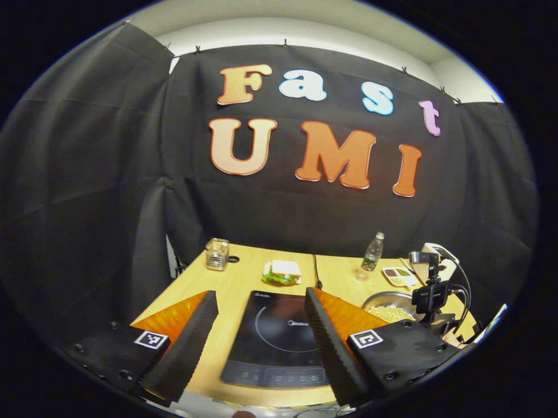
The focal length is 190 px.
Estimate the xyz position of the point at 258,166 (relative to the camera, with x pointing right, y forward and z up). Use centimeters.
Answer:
(-9.0, 83.6, 22.2)

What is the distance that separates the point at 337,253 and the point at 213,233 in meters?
0.686

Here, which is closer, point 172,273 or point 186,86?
point 186,86

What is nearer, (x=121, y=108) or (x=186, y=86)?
(x=121, y=108)

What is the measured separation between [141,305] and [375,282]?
114.8 cm

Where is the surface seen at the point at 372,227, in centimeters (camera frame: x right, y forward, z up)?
(48.2, 86.8, -10.4)

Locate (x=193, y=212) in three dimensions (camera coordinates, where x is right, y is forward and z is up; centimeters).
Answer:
(-48.3, 97.9, -2.4)

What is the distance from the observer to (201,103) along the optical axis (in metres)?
0.761

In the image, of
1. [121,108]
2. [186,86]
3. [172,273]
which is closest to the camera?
[121,108]

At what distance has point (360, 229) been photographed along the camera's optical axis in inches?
34.41

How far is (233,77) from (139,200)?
853mm

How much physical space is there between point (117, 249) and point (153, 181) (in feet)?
1.431

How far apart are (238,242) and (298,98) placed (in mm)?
879

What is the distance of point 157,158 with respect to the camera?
31.23 inches

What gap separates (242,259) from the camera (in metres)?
0.778

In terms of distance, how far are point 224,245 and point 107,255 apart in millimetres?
518

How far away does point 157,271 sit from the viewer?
82.2cm

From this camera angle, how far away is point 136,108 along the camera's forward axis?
54.4cm

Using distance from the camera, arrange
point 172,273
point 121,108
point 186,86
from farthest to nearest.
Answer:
point 172,273 > point 186,86 > point 121,108

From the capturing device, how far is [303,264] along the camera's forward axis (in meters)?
0.803

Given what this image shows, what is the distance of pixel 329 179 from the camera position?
0.810m

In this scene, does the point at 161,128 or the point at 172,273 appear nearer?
the point at 161,128

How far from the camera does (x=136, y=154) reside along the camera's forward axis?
638 mm
